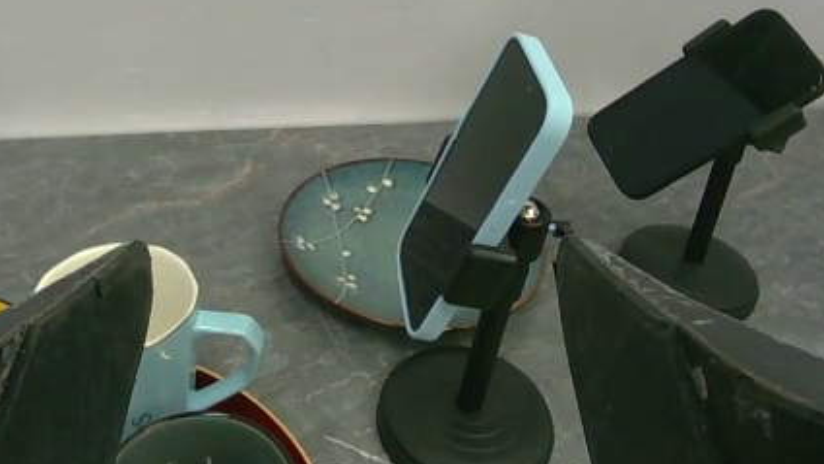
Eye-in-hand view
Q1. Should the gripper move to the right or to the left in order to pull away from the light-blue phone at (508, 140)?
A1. left

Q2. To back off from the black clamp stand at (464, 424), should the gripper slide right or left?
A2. left

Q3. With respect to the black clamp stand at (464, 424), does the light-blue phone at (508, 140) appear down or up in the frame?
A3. up

